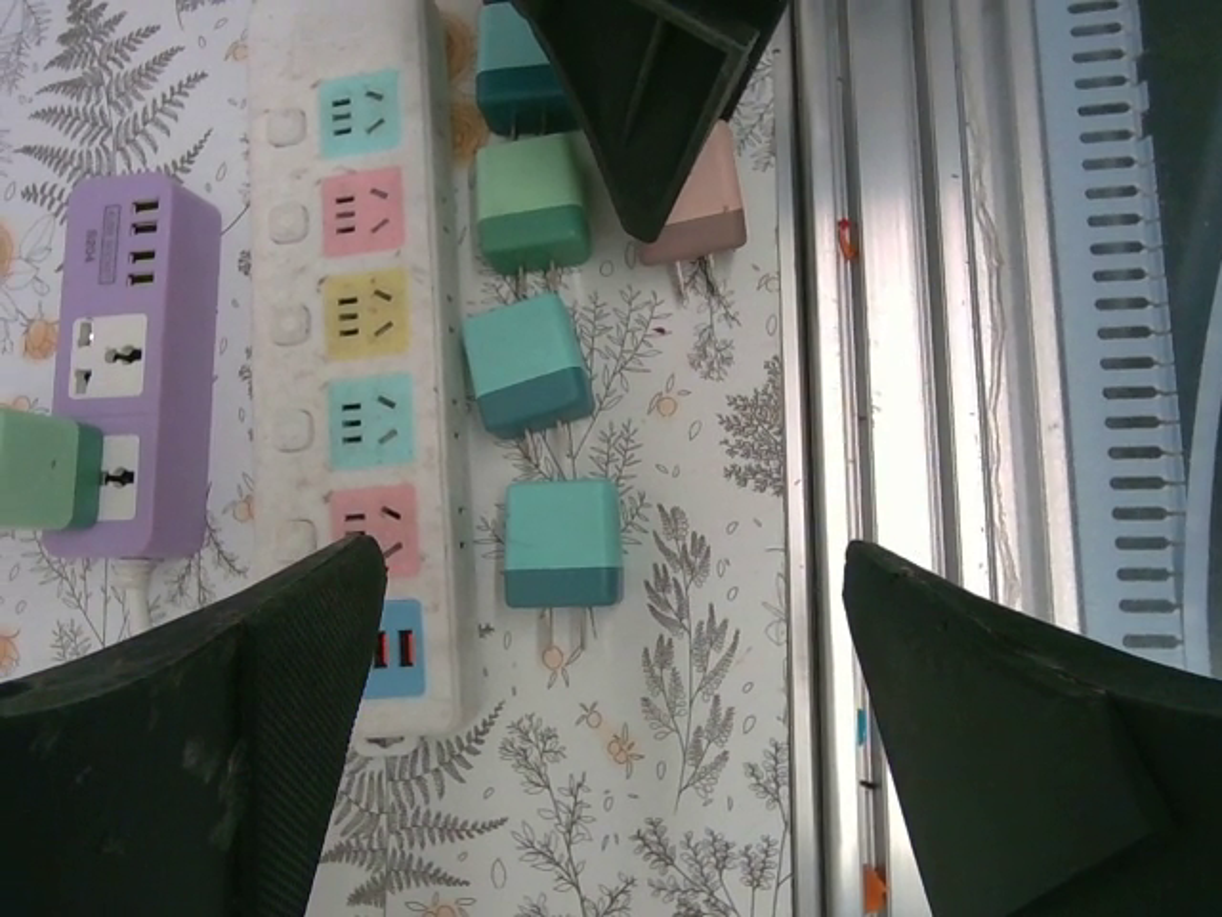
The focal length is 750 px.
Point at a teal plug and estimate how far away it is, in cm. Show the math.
Position in the image: (560, 545)
Edge pixels: (564, 480), (564, 606)
Span in the image = 606 - 480 = 126 px
Actual span ≈ 4.5 cm
Depth = focal length * actual span / span in the image = 750 * 4.5 / 126 = 26.8 cm
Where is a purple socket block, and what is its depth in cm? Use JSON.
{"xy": [126, 363], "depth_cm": 30.0}
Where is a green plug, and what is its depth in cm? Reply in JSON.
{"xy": [44, 467], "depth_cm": 26.6}
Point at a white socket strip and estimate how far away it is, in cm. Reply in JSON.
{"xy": [354, 342], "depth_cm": 28.5}
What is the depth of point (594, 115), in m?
0.234
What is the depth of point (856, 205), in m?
0.296
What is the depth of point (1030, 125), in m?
0.289
